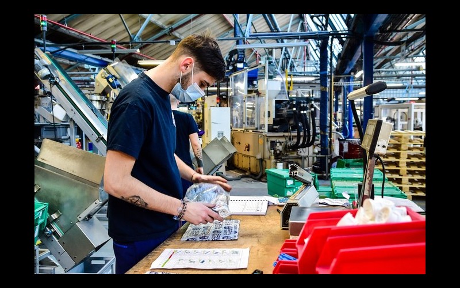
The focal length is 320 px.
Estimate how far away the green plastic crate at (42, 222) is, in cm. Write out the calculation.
Opposite edges: (36, 199), (36, 245)
True size ≈ 31.1 cm
Size in pixels = 245 - 199 = 46 px
Distance = focal length · true size / size in pixels = 320 · 31.1 / 46 = 216.3 cm
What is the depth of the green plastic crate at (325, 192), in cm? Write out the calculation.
Opposite edges: (317, 190), (332, 190)
True size ≈ 17.5 cm
Size in pixels = 332 - 317 = 15 px
Distance = focal length · true size / size in pixels = 320 · 17.5 / 15 = 373.3 cm
